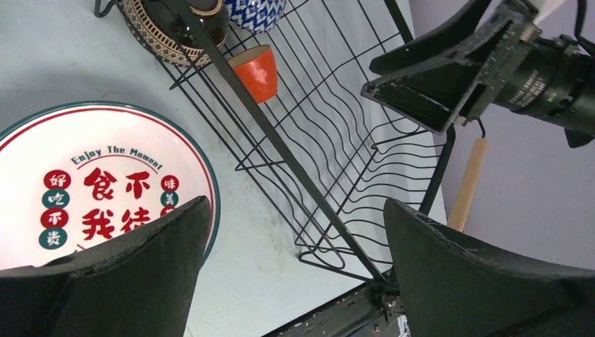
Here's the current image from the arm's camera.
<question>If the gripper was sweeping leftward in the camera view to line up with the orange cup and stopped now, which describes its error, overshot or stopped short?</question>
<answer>stopped short</answer>
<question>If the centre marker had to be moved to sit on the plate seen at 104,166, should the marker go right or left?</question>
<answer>left</answer>
